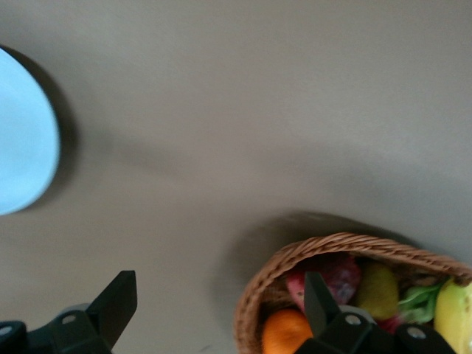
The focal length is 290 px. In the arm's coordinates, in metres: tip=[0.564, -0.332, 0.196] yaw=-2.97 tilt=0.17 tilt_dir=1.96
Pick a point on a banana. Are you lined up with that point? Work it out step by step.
Banana: at (453, 313)
Where the gripper would land: (224, 190)
Gap right in the image ≈ 0.263 m
Gap up in the image ≈ -0.137 m
Image right, in the arm's axes = (cos(yaw), sin(yaw)) = (cos(-2.97), sin(-2.97)) = (-0.985, -0.171)
Image up, in the arm's axes = (-sin(yaw), cos(yaw)) = (0.171, -0.985)
Move = gap right × image right + gap up × image up = 0.263 × (-0.985, -0.171) + (-0.137) × (0.171, -0.985) = (-0.282, 0.090) m
Goal = tip + move = (0.564, -0.332) + (-0.282, 0.090) = (0.282, -0.242) m
Distance to move = √((-0.282)² + 0.090²) = 0.296 m
Lined up (within 0.02 m)? 0.296 ≥ 0.02, so no
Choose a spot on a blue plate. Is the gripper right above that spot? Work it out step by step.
Blue plate: at (30, 144)
Where the gripper would land: (224, 190)
Gap right in the image ≈ -0.221 m
Gap up in the image ≈ 0.065 m
Image right, in the arm's axes = (cos(yaw), sin(yaw)) = (cos(-2.97), sin(-2.97)) = (-0.985, -0.171)
Image up, in the arm's axes = (-sin(yaw), cos(yaw)) = (0.171, -0.985)
Move = gap right × image right + gap up × image up = -0.221 × (-0.985, -0.171) + 0.065 × (0.171, -0.985) = (0.229, -0.026) m
Goal = tip + move = (0.564, -0.332) + (0.229, -0.026) = (0.793, -0.358) m
Distance to move = √(0.229² + (-0.026)²) = 0.230 m
Lined up (within 0.02 m)? 0.230 ≥ 0.02, so no
